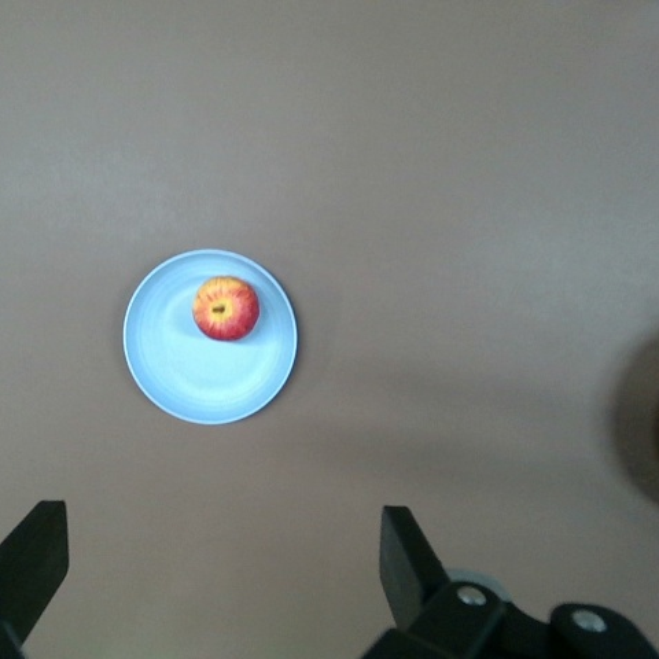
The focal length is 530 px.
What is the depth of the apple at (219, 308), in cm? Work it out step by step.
Physical span ≈ 7.0 cm
Edge pixels: (192, 308), (258, 308)
Span in pixels = 258 - 192 = 66 px
Depth = focal length · physical span / span in pixels = 530 · 7.0 / 66 = 56.2 cm
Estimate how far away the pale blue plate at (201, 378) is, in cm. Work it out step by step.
Physical span ≈ 20.0 cm
Edge pixels: (210, 250), (210, 423)
Span in pixels = 423 - 250 = 173 px
Depth = focal length · physical span / span in pixels = 530 · 20.0 / 173 = 61.3 cm
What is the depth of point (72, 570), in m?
0.672
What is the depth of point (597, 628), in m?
0.093
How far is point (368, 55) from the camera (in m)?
0.589
